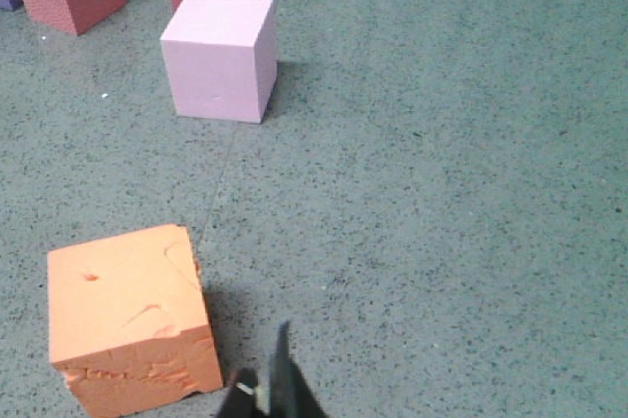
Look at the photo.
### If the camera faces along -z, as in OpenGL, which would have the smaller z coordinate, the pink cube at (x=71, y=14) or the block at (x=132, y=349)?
the pink cube

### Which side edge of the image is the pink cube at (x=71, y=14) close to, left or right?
left

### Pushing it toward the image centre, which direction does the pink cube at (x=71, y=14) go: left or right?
right

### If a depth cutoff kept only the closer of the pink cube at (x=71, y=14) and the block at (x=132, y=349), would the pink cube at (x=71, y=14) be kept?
no

